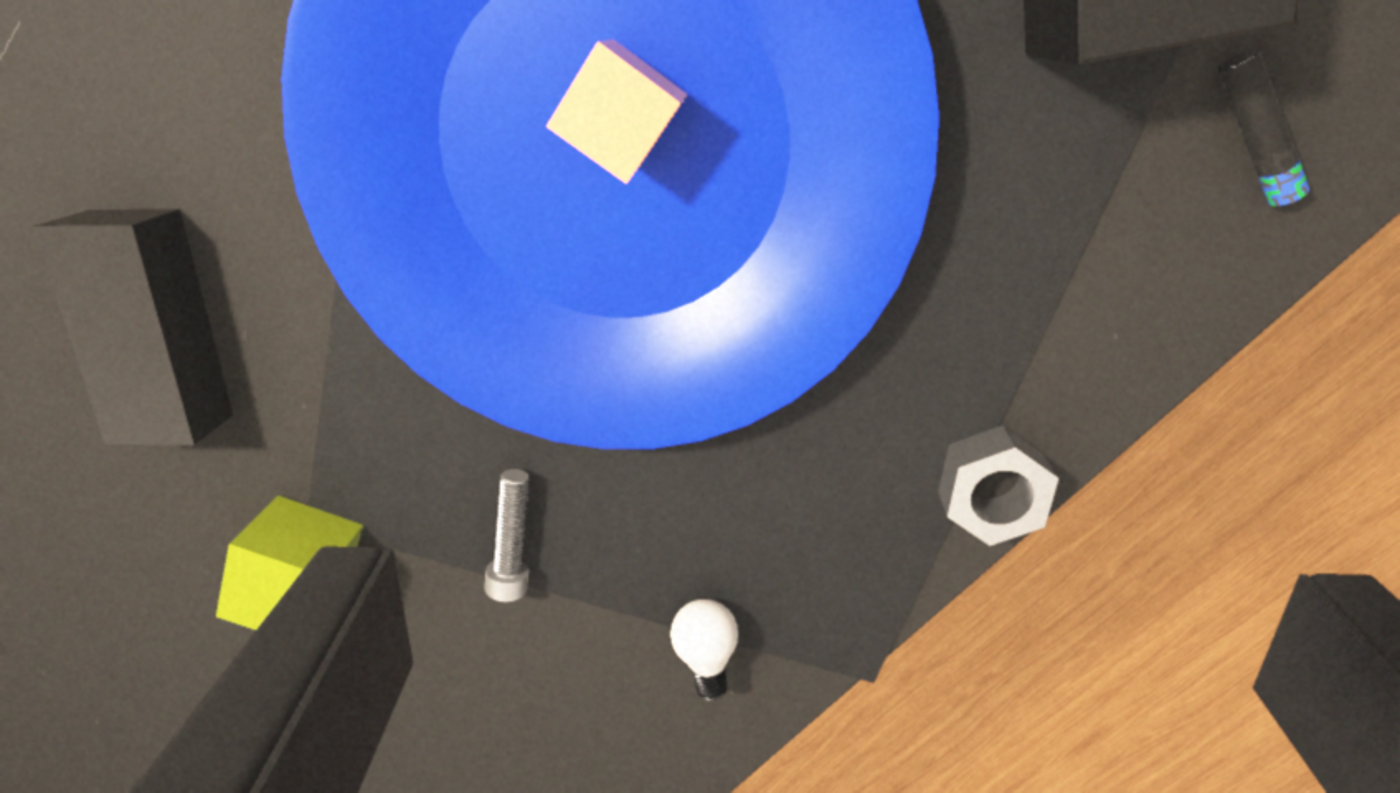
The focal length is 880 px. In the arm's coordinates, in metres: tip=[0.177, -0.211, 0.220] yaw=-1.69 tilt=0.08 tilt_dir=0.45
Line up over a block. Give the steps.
Block: at (616, 109)
Where the gripper would land: (787, 217)
Gap right in the image ~ -0.048 m
Gap up in the image ~ 0.032 m
Image right, in the arm's axes = (cos(yaw), sin(yaw)) = (cos(-1.69), sin(-1.69)) = (-0.119, -0.993)
Image up, in the arm's axes = (-sin(yaw), cos(yaw)) = (0.993, -0.119)
Move = gap right * image right + gap up * image up = -0.048 * (-0.119, -0.993) + 0.032 * (0.993, -0.119) = (0.037, 0.044) m
Goal = tip + move = (0.177, -0.211) + (0.037, 0.044) = (0.214, -0.167) m
Length of the move = sqrt(0.037**2 + 0.044**2) = 0.057 m
Lined up to begin with (within 0.02 m)? 0.057 >= 0.02, so no
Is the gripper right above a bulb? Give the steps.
Bulb: at (705, 643)
Where the gripper would land: (787, 217)
Gap right in the image ~ -0.021 m
Gap up in the image ~ -0.147 m
Image right, in the arm's axes = (cos(yaw), sin(yaw)) = (cos(-1.69), sin(-1.69)) = (-0.119, -0.993)
Image up, in the arm's axes = (-sin(yaw), cos(yaw)) = (0.993, -0.119)
Move = gap right * image right + gap up * image up = -0.021 * (-0.119, -0.993) + (-0.147) * (0.993, -0.119) = (-0.143, 0.038) m
Goal = tip + move = (0.177, -0.211) + (-0.143, 0.038) = (0.034, -0.173) m
Length of the move = sqrt((-0.143)**2 + 0.038**2) = 0.148 m
Lined up (within 0.02 m)? 0.148 >= 0.02, so no
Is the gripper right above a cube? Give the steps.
Cube: at (276, 557)
Where the gripper would land: (787, 217)
Gap right in the image ~ -0.167 m
Gap up in the image ~ -0.116 m
Image right, in the arm's axes = (cos(yaw), sin(yaw)) = (cos(-1.69), sin(-1.69)) = (-0.119, -0.993)
Image up, in the arm's axes = (-sin(yaw), cos(yaw)) = (0.993, -0.119)
Move = gap right * image right + gap up * image up = -0.167 * (-0.119, -0.993) + (-0.116) * (0.993, -0.119) = (-0.095, 0.180) m
Goal = tip + move = (0.177, -0.211) + (-0.095, 0.180) = (0.082, -0.031) m
Length of the move = sqrt((-0.095)**2 + 0.180**2) = 0.204 m
Lined up (within 0.02 m)? 0.204 >= 0.02, so no
